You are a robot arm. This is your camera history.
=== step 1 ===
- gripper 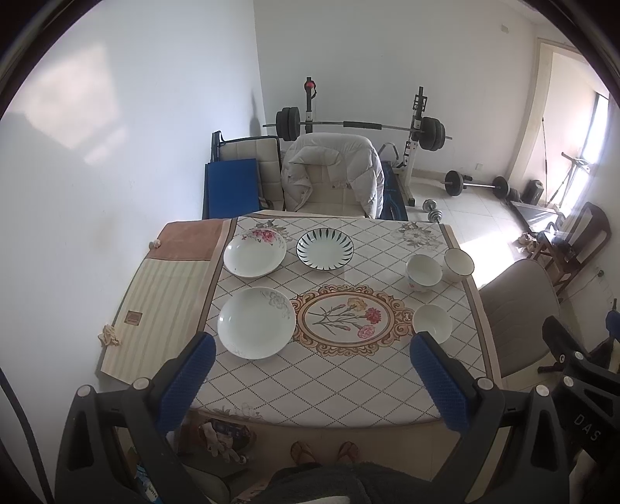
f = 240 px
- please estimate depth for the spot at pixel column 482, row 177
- 229 cm
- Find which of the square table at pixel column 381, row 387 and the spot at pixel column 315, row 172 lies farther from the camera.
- The spot at pixel column 315, row 172
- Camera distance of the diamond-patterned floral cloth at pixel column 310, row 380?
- 51 cm
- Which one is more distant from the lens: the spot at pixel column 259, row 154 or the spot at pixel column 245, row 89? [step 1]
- The spot at pixel column 245, row 89
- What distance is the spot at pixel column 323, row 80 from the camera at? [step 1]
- 175 cm
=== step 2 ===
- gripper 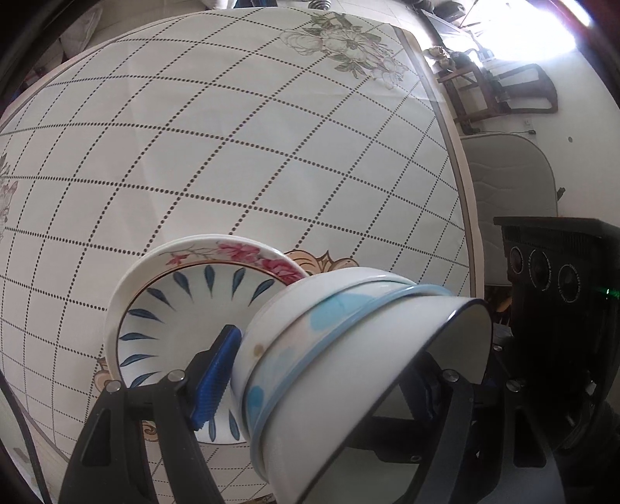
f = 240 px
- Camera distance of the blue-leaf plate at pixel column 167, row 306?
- 16 cm
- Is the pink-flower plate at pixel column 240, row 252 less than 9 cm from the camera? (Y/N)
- N
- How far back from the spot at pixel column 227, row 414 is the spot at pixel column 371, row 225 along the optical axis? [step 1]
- 39 cm
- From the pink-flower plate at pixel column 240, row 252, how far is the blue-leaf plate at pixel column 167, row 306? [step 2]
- 7 cm
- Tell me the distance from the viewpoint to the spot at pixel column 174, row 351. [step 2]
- 17 cm
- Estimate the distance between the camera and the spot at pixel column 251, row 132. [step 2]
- 19 cm
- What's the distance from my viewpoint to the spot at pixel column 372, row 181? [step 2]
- 25 cm
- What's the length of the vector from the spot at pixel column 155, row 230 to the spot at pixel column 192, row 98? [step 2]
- 13 cm
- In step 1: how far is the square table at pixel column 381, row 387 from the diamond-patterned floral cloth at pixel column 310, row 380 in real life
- 17 cm
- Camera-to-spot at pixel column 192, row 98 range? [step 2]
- 16 cm
